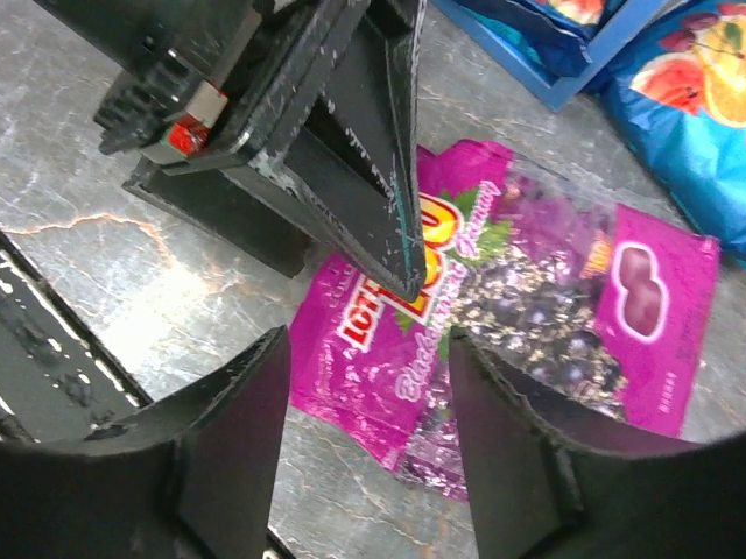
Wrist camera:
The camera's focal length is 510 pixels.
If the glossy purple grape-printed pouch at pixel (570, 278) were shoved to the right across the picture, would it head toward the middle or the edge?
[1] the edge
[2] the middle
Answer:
1
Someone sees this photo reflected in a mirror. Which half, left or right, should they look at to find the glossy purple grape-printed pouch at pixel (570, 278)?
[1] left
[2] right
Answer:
1
